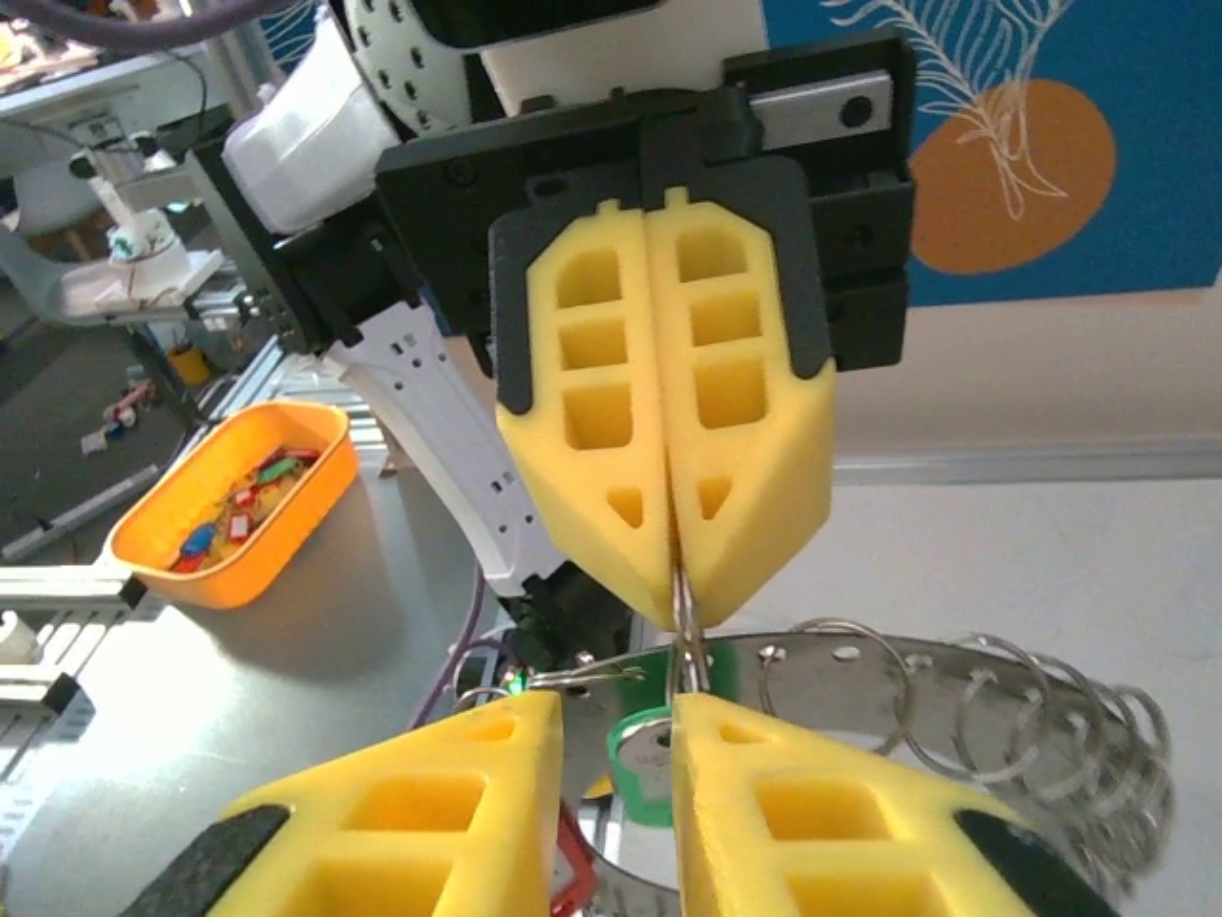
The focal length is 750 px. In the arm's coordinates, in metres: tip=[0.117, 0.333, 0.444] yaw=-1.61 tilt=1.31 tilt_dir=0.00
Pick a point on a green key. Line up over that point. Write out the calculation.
Green key: pixel (640, 774)
Spot straight below the gripper: below the image
Error right in the image ≈ 0.000 m
Error up in the image ≈ 0.008 m
Image right, in the arm's axes = (cos(yaw), sin(yaw)) = (cos(-1.61), sin(-1.61)) = (-0.039, -0.999)
Image up, in the arm's axes = (-sin(yaw), cos(yaw)) = (0.999, -0.039)
Move = error right × image right + error up × image up = 0.000 × (-0.039, -0.999) + 0.008 × (0.999, -0.039) = (0.008, 0.000) m
Target = tip + move = (0.117, 0.333) + (0.008, 0.000) = (0.125, 0.333) m
Length of the move = √(0.008² + 0.000²) = 0.008 m
Lined up before the move (within 0.02 m)? 0.008 < 0.02, so yes
